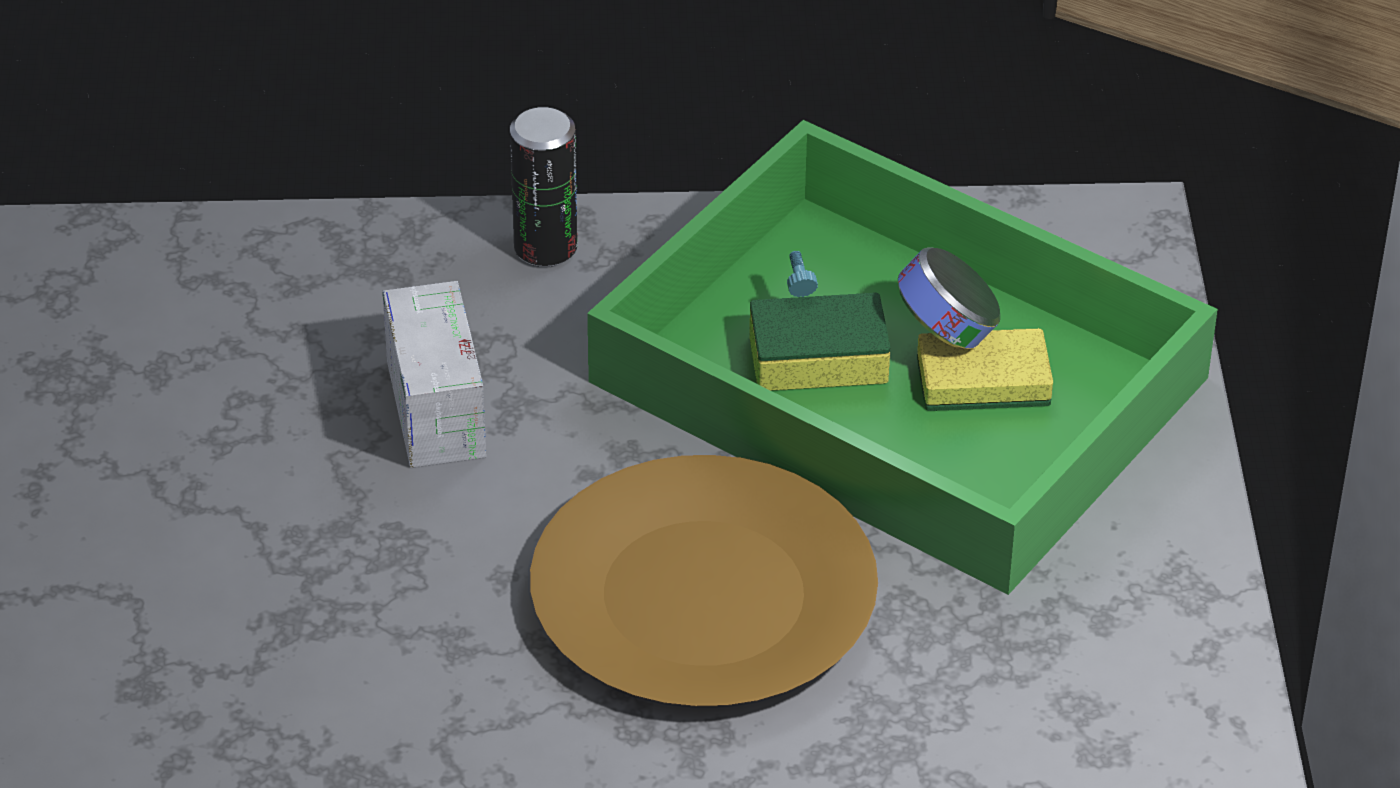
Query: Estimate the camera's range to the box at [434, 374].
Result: About 2.95 m.
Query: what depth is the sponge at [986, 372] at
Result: 3.03 m, roughly.
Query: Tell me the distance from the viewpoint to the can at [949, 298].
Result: Roughly 2.99 m.
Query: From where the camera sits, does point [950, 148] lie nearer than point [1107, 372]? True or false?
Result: False.
